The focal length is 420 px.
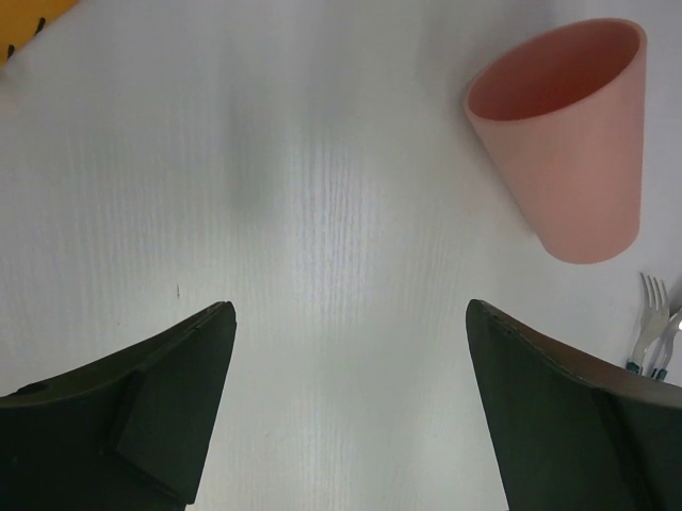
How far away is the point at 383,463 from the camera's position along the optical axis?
32.0cm

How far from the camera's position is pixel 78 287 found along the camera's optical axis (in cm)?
19.8

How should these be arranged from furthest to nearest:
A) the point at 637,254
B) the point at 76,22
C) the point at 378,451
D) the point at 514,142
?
the point at 637,254 → the point at 378,451 → the point at 514,142 → the point at 76,22

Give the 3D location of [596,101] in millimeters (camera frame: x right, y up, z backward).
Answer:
(116, 72, -192)

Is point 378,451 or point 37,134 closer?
point 37,134

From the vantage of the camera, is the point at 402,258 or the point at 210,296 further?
the point at 402,258

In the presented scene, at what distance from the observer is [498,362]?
0.12 metres

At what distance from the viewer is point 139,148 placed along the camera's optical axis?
0.624 feet

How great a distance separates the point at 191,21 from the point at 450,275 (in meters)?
0.21

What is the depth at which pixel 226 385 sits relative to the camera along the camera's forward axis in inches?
9.68

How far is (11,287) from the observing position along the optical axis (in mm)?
187

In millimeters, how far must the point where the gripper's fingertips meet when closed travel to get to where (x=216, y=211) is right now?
102

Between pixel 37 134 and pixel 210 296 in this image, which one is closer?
pixel 37 134

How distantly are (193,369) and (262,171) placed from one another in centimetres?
12.8

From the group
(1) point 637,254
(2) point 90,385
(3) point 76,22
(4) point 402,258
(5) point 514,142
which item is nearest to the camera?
(2) point 90,385

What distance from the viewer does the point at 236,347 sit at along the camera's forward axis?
24.0 centimetres

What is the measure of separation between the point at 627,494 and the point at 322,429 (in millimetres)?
243

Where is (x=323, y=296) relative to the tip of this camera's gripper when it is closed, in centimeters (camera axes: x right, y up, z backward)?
(-1.5, -0.5, -10.4)

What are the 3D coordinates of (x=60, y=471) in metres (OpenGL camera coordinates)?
(-0.044, -0.033, -0.063)

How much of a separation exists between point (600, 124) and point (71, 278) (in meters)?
0.26

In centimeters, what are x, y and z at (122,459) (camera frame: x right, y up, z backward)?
(-4.2, -3.8, -7.7)

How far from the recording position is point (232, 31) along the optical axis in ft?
0.62

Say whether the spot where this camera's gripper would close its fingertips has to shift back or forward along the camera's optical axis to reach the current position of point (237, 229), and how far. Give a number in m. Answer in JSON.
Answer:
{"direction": "forward", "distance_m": 0.071}

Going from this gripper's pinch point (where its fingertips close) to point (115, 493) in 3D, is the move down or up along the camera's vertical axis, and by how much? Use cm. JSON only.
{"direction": "down", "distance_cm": 2.5}

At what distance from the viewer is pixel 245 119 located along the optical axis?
205 mm

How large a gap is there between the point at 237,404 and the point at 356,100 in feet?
0.62

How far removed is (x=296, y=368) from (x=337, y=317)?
0.04m
